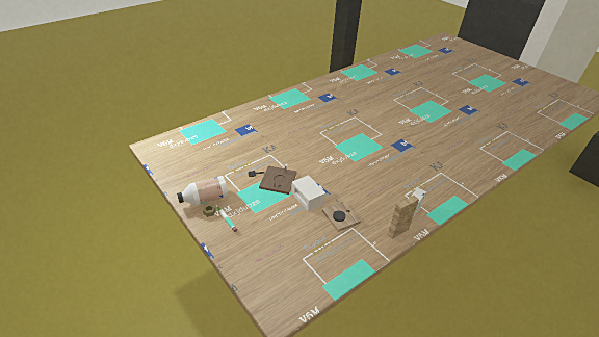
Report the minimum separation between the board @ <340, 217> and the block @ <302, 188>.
1.9cm.
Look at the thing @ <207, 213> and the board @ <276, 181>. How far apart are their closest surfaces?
15.3cm.
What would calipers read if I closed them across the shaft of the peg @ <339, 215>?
3.6cm.
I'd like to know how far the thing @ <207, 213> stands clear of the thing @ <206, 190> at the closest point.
1.0cm.
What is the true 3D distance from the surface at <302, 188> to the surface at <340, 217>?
14.0cm.
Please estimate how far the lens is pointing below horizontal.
41°.
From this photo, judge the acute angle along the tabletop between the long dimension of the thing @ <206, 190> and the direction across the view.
24°.
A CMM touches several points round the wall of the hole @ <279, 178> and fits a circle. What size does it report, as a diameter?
3.9cm.
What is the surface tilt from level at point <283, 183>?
4°.
